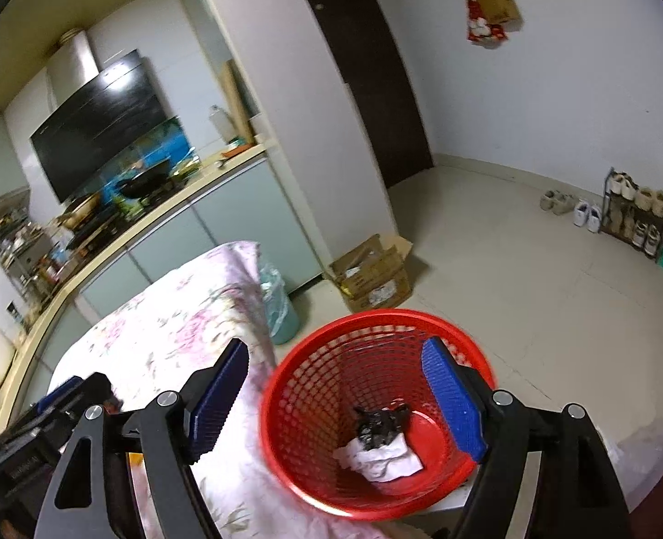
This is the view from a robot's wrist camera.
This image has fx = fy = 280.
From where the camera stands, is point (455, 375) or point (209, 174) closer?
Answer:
point (455, 375)
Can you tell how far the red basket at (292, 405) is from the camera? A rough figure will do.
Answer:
around 10 inches
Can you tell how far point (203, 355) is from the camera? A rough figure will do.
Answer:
around 12 inches
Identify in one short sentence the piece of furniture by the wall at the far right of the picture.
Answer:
It is a small shoe rack holding several pairs of shoes.
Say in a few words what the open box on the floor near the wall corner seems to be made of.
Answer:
Brown cardboard
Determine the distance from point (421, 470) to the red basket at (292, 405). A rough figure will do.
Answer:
around 7 inches
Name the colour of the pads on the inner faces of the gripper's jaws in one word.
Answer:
Blue
